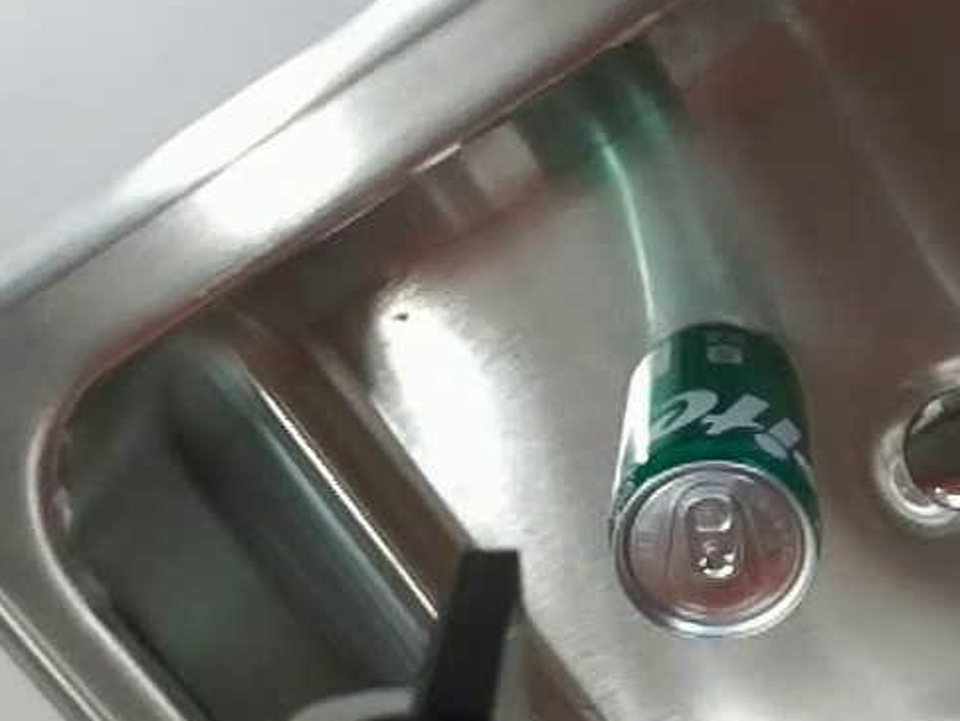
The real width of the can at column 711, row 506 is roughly 5.1 centimetres.
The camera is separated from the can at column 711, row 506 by 37.4 centimetres.
